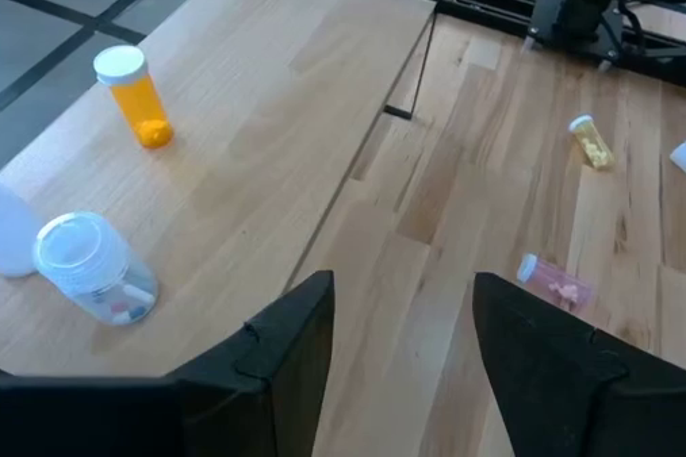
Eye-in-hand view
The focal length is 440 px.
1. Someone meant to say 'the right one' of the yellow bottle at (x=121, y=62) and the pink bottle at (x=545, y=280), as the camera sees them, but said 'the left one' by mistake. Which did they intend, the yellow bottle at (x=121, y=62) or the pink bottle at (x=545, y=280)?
the pink bottle
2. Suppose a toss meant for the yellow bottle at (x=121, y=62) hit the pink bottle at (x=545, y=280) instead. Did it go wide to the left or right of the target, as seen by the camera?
right
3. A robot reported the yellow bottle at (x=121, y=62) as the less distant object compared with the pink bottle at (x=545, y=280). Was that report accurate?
yes
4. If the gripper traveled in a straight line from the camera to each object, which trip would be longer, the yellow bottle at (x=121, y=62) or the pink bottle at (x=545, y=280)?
the pink bottle
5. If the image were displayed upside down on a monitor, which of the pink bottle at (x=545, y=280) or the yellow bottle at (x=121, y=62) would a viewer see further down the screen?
the yellow bottle
